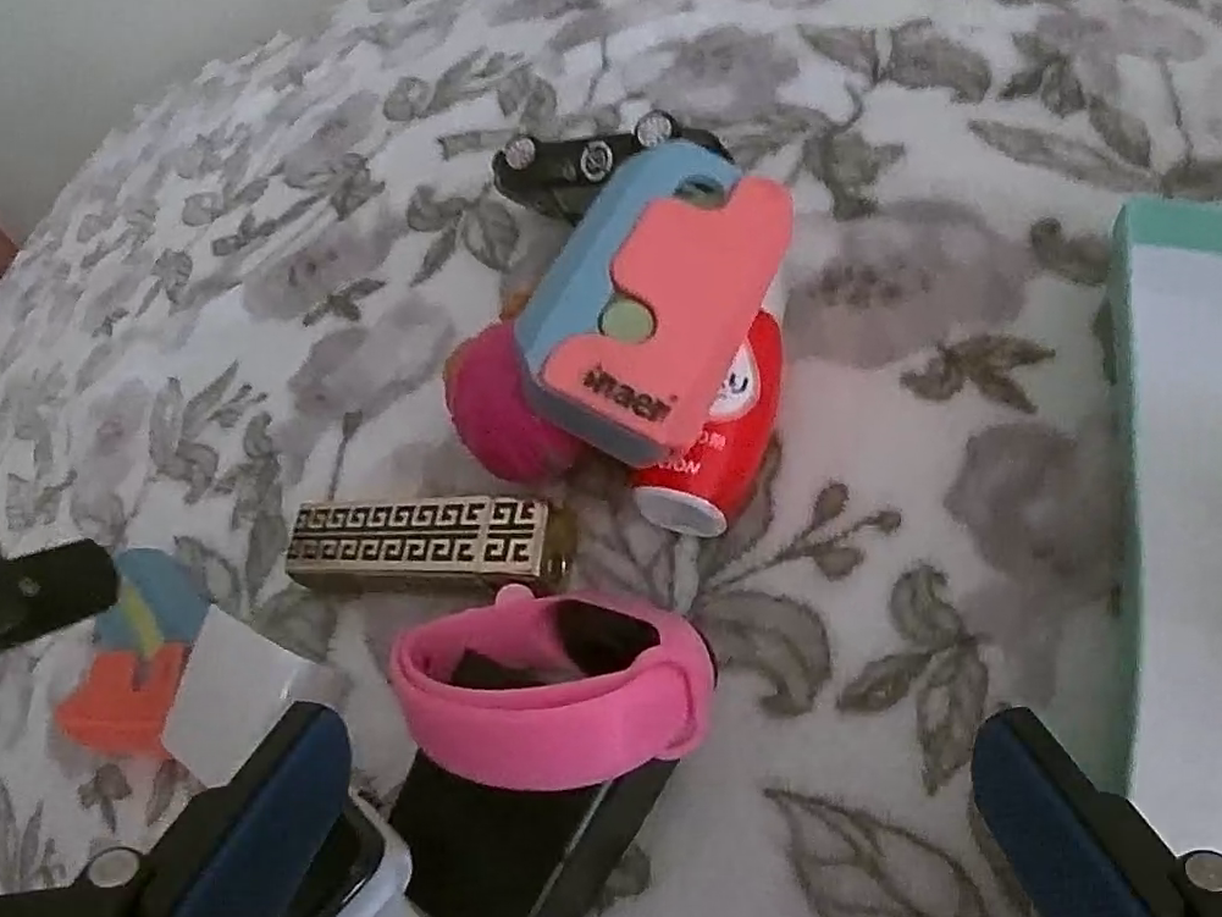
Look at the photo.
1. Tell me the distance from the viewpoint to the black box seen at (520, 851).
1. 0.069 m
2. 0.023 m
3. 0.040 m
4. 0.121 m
4
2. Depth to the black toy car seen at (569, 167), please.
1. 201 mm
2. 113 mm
1
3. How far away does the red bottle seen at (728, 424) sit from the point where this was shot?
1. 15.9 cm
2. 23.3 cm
1
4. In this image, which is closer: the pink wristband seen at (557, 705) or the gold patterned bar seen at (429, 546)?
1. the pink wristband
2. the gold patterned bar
1
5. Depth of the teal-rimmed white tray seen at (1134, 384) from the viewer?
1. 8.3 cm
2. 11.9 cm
2
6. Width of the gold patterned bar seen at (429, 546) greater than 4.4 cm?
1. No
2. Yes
1
